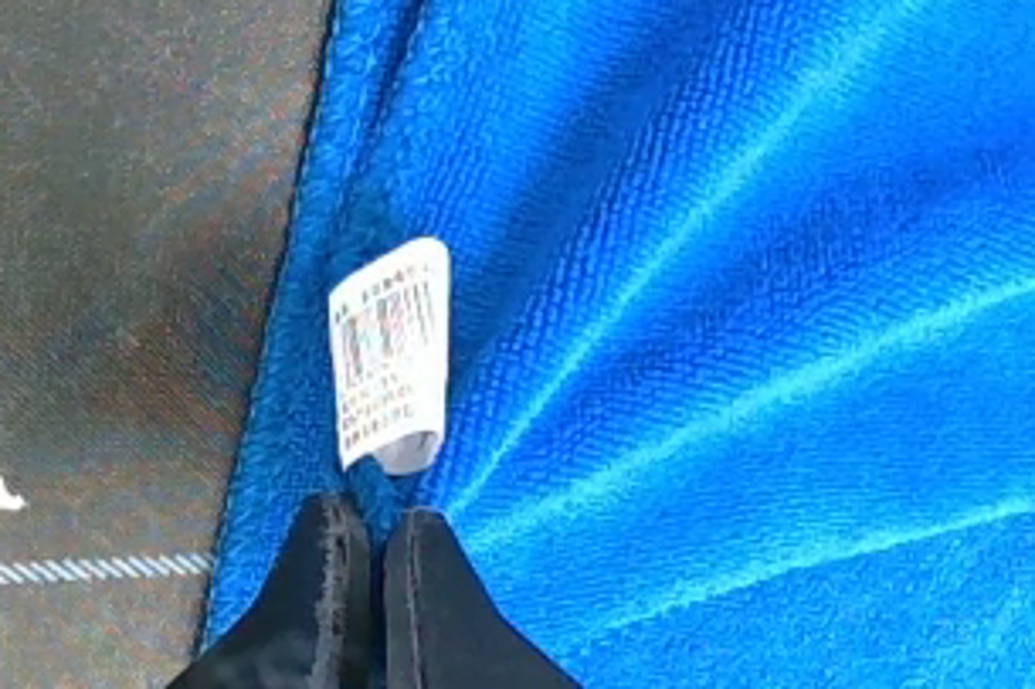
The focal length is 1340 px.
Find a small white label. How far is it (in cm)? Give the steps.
Location: (385, 310)
Opposite edges: (390, 252), (390, 473)
Apparent span = 473 - 252 = 221 px
Physical span ≈ 2.4 cm
Depth = focal length × physical span / apparent span = 1340 × 2.4 / 221 = 14.6 cm
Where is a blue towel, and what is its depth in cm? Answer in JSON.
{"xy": [914, 42], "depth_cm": 17.7}
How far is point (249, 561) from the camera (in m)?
0.176
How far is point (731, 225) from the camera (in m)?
0.174
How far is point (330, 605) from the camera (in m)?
0.110
